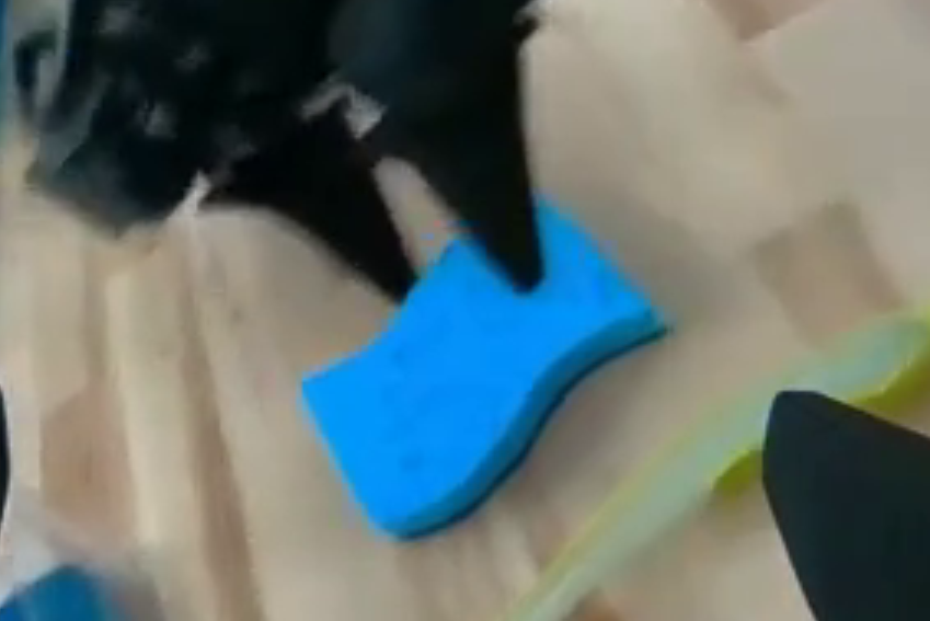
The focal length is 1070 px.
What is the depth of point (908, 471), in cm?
8.7
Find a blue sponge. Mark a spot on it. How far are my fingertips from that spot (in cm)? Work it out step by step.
Where the fingertips would meet: at (409, 450), depth ≈ 11.0 cm
Blue sponge: at (428, 405), depth ≈ 32.9 cm
Forward = object depth - fingertip depth = 32.9 - 11.0 = 21.9 cm
Right of the fingertips ≈ 2.6 cm
Down from the fingertips ≈ 2.5 cm
Straight-line distance = sqrt(forward^2 + right^2 + down^2) = sqrt(21.9^2 + 2.6^2 + 2.5^2) = 22.2 cm
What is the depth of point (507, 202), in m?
0.30
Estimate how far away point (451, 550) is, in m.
0.32
